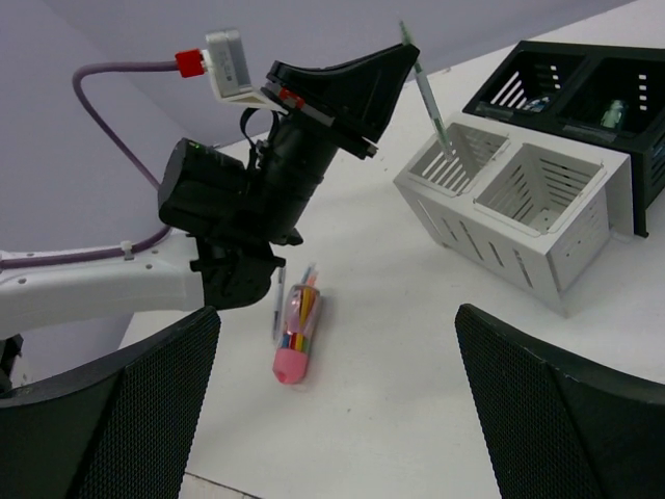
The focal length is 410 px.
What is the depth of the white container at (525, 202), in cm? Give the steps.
True size ≈ 20.2 cm
Edges: (430, 139), (606, 241)
Apparent size = √((606 - 430)² + (241 - 139)²) = 203 px
Depth = focal length · true size / apparent size = 410 · 20.2 / 203 = 40.8 cm
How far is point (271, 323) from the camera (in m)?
0.627
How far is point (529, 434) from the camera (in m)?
0.092
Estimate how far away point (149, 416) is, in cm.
9.4
